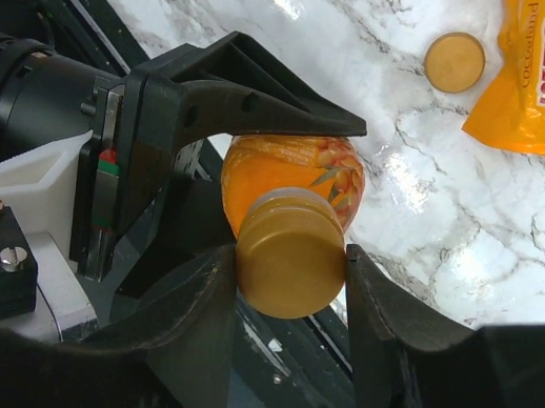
Operator: What's the spacing between the jaw tips and the golden-orange cap at (288,251), in m?
Robot: 0.010 m.
